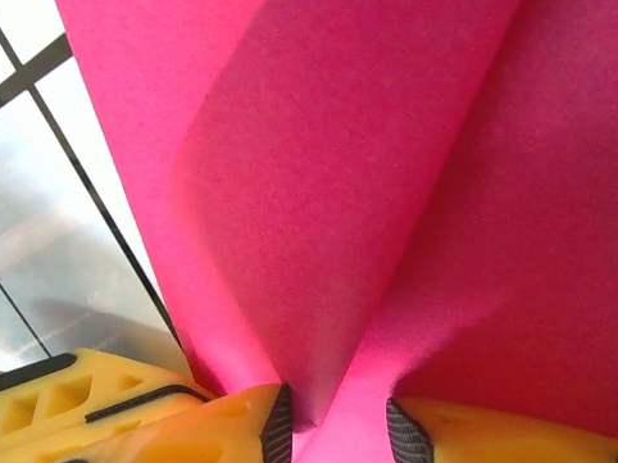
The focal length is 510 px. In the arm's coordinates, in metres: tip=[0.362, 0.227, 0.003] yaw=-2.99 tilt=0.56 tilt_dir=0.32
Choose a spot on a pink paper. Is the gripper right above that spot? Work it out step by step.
Pink paper: at (459, 163)
Going straight down, the gripper lands at: (351, 406)
Error right in the image: about 0.016 m
Error up in the image: about 0.053 m
Image right, in the arm's axes = (cos(yaw), sin(yaw)) = (cos(-2.99), sin(-2.99)) = (-0.989, -0.151)
Image up, in the arm's axes = (-sin(yaw), cos(yaw)) = (0.151, -0.989)
Move = error right * image right + error up * image up = 0.016 * (-0.989, -0.151) + 0.053 * (0.151, -0.989) = (-0.008, -0.055) m
Goal = tip + move = (0.362, 0.227) + (-0.008, -0.055) = (0.354, 0.172) m
Length of the move = sqrt((-0.008)^2 + (-0.055)^2) = 0.056 m
Lined up (within 0.02 m)? 0.056 >= 0.02, so no
